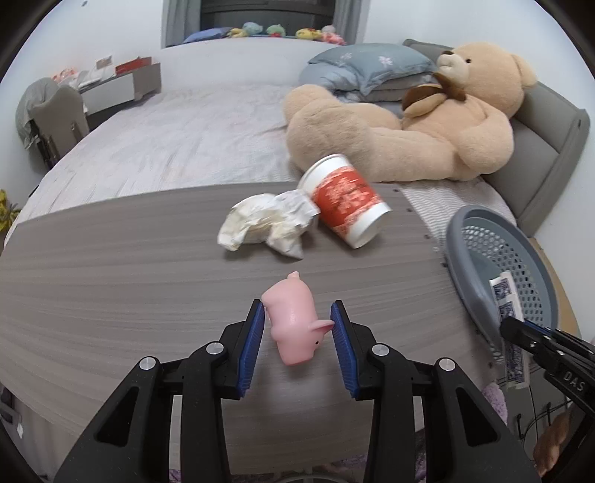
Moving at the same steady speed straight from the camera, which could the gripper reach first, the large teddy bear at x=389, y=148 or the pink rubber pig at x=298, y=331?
the pink rubber pig
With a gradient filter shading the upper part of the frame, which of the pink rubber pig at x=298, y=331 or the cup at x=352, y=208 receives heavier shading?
the cup
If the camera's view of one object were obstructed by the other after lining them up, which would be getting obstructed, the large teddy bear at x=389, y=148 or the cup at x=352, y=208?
the large teddy bear
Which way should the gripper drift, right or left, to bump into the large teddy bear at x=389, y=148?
right
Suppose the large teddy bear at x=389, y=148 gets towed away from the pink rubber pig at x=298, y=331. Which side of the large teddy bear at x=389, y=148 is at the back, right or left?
left
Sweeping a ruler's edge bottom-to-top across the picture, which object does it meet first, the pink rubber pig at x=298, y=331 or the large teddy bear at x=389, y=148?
the pink rubber pig
